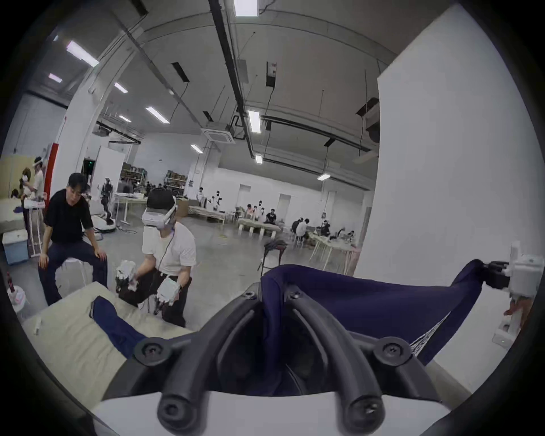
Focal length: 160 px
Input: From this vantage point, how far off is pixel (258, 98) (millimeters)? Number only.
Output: 4959
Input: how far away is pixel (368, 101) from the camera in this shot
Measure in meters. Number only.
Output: 3.612
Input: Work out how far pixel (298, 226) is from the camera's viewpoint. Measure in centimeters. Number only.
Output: 687.7
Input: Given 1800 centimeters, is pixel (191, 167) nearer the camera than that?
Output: yes
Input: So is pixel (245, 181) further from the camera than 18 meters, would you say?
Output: no
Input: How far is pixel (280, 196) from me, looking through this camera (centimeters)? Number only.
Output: 877.2
